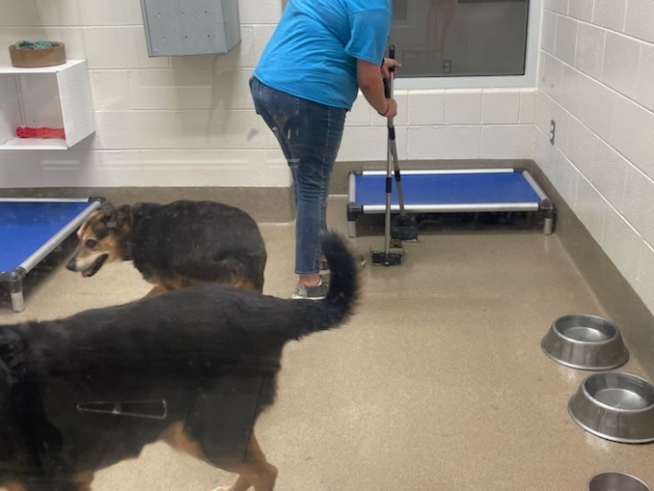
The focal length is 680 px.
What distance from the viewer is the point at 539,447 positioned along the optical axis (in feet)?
5.29

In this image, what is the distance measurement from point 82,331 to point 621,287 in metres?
1.57

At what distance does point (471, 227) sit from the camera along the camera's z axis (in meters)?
2.61

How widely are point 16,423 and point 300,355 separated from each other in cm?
62

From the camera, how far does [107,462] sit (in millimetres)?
1267

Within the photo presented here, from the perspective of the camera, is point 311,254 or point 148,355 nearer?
point 148,355

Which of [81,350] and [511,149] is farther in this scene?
[511,149]

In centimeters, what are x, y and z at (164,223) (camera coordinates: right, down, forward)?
(-32, -4, 136)

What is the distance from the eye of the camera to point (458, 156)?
290 centimetres

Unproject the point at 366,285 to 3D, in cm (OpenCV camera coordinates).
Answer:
(10, 10, 165)

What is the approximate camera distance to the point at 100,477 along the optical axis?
4.17 feet

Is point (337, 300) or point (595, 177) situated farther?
point (595, 177)

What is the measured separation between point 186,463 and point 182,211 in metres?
0.49

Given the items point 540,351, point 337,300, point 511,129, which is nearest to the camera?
point 337,300

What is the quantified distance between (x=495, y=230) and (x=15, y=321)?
1.89 metres

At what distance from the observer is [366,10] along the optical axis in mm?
1604

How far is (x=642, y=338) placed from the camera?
1891 millimetres

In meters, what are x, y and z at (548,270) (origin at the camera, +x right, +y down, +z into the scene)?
(0.78, 0.09, 2.38)

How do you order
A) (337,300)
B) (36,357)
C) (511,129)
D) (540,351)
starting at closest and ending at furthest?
(36,357), (337,300), (540,351), (511,129)

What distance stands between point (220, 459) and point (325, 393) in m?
0.43

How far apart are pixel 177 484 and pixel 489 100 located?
213 centimetres

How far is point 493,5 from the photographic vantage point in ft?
9.38

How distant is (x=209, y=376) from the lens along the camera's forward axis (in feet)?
4.15
